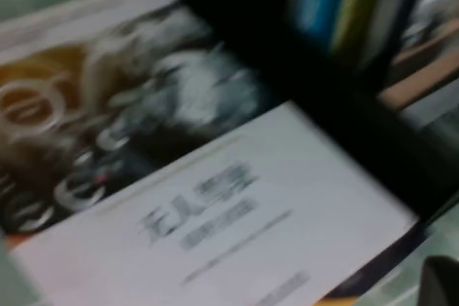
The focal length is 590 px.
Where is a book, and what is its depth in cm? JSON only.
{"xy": [171, 206], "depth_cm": 32.9}
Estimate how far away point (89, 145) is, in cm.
34.5
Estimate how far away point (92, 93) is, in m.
0.37
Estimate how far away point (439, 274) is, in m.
0.10
